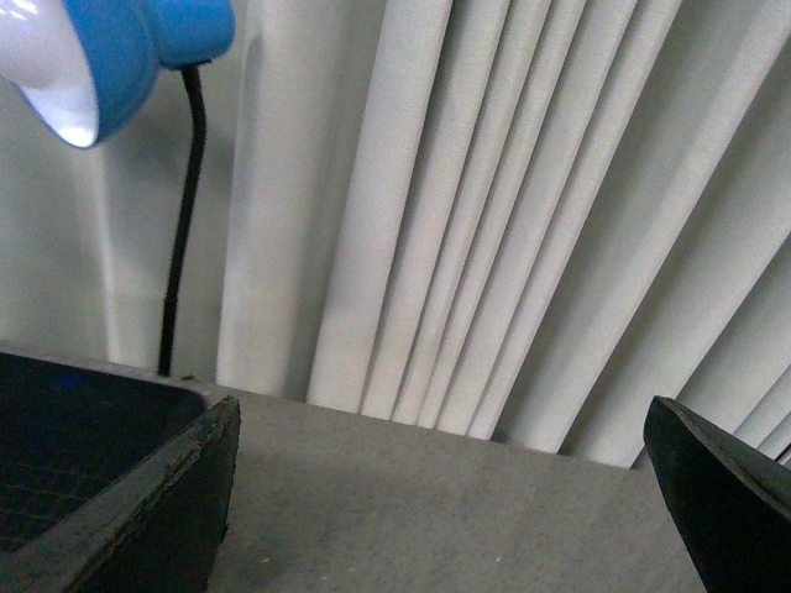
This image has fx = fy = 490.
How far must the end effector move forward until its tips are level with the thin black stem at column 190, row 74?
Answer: Something like 11.2 in.
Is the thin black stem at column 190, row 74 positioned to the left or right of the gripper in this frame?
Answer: From what I can see, left.
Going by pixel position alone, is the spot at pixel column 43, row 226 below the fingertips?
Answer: No.
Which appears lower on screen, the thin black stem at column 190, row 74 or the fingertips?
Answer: In the frame, the fingertips appear lower than the thin black stem at column 190, row 74.
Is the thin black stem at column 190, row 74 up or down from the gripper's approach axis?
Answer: Move up.
